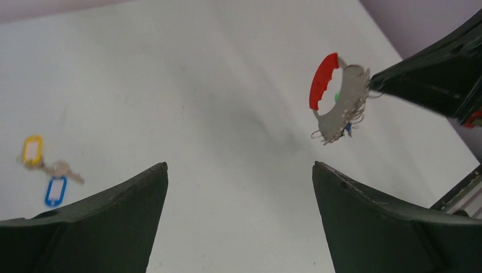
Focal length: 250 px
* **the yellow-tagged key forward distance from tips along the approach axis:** 6.1 inches
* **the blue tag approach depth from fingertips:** 4.1 inches
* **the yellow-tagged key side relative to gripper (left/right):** left
